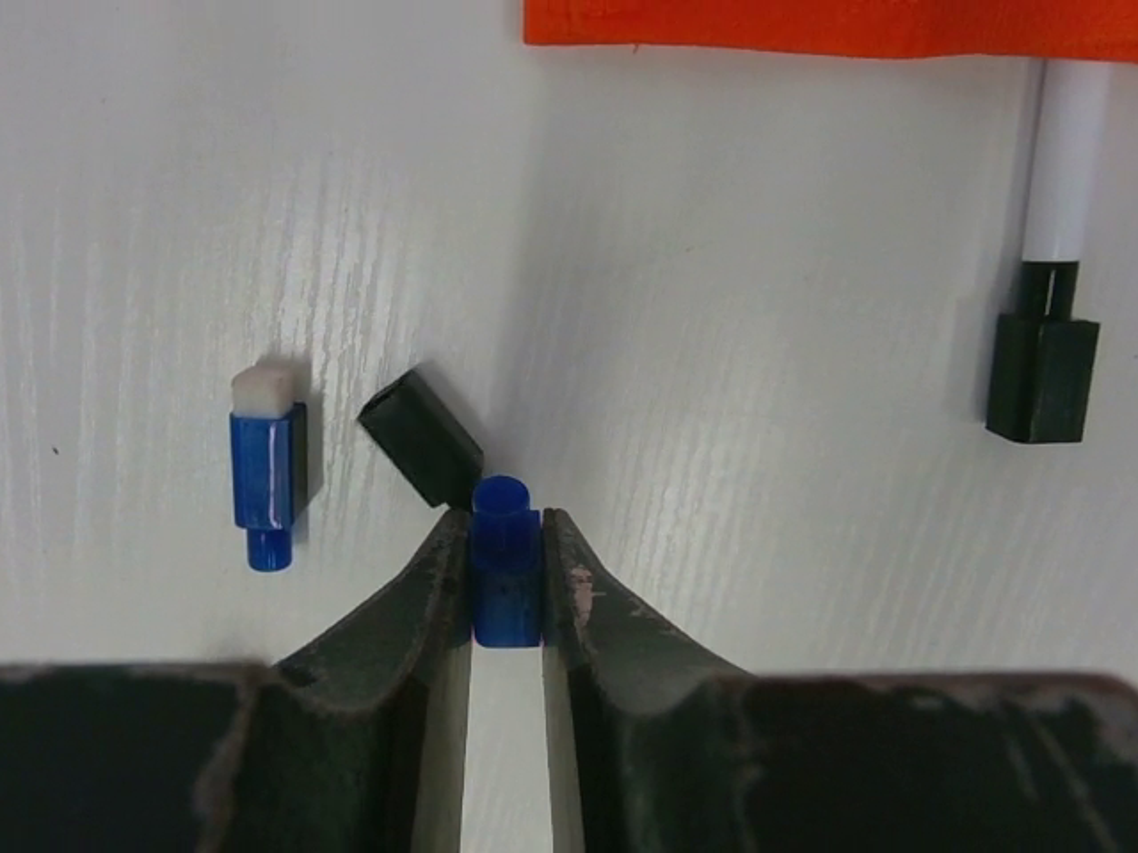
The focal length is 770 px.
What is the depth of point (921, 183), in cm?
13.9
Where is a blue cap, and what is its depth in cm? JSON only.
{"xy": [507, 523], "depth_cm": 12.7}
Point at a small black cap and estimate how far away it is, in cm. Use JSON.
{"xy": [408, 422], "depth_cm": 14.3}
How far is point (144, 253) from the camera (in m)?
0.145
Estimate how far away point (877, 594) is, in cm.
16.4
